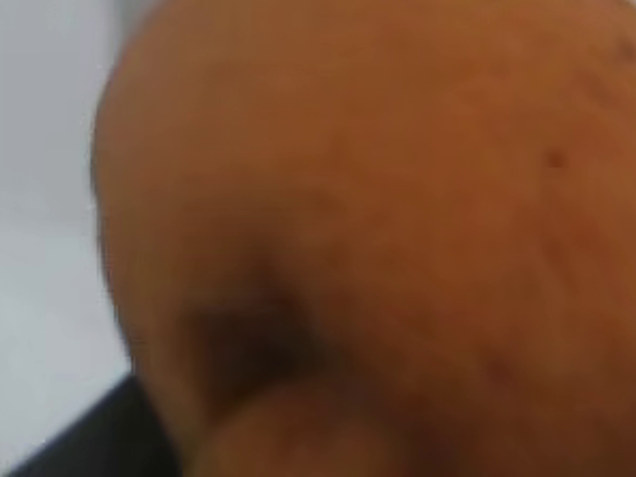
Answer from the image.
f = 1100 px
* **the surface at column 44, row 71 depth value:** 155 mm
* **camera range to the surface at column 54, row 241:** 170 mm
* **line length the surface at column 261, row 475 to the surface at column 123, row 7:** 82 mm
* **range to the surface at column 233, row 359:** 90 mm
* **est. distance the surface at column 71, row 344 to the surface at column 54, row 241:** 19 mm
